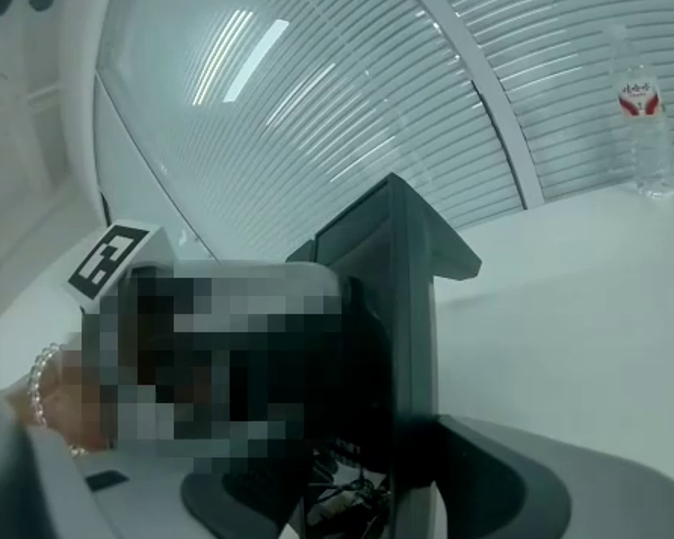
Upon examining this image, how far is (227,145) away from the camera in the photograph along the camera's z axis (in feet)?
2.063

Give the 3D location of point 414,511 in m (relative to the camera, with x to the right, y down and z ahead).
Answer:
(0.025, 0.089, 0.053)

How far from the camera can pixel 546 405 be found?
0.388ft

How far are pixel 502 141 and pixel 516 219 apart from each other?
0.137 meters

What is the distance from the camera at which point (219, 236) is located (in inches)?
35.50

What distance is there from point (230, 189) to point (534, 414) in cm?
87.1

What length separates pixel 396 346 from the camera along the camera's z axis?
74mm

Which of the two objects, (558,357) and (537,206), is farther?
(537,206)

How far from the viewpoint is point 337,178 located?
52.4cm

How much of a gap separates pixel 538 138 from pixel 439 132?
17.4 centimetres

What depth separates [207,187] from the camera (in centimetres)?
77.7

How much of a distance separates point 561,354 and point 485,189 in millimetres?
335

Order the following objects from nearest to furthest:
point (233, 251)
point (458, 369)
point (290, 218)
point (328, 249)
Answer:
point (328, 249) < point (458, 369) < point (290, 218) < point (233, 251)

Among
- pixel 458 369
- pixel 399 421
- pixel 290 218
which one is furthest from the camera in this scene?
pixel 290 218

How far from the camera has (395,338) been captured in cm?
7.6

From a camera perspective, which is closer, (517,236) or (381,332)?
(381,332)

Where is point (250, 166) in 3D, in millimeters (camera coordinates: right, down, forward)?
(-246, -290, 631)

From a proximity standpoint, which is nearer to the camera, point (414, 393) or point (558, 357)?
point (414, 393)

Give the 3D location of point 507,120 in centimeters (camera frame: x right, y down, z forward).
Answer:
(25.4, -25.4, 28.0)

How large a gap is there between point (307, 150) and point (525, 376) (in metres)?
0.579

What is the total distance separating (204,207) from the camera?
0.849m

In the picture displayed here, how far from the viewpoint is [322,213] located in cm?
59.8

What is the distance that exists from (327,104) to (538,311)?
20.57 inches
